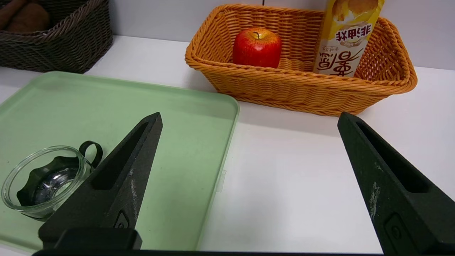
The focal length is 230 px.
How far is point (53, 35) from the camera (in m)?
0.349
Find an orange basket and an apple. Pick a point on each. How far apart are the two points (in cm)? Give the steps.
Orange basket: at (286, 87), depth: about 32.1 cm
Apple: at (256, 52), depth: about 34.7 cm
Gap in the image plane: about 7.0 cm
Depth gap = 34.7 - 32.1 = 2.6 cm
Total distance = sqrt(gap in the image plane^2 + depth gap^2) = sqrt(7.0^2 + 2.6^2) = 7.5 cm
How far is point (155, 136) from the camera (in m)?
0.115
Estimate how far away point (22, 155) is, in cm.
32.4
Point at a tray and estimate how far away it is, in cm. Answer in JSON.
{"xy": [71, 108], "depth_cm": 38.6}
